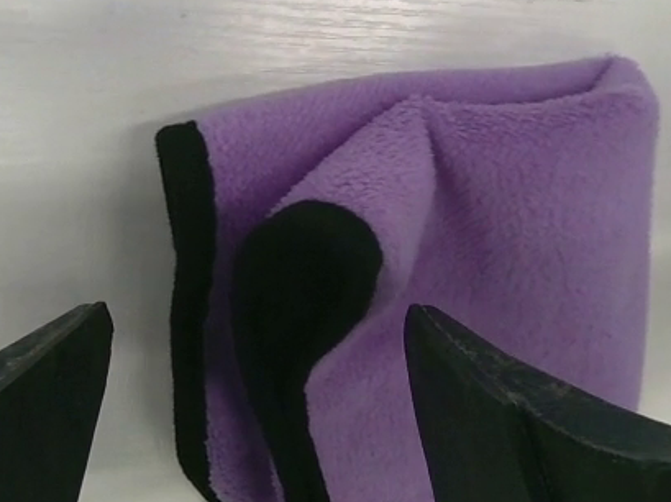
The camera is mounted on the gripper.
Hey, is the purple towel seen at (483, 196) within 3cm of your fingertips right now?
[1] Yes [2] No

[2]

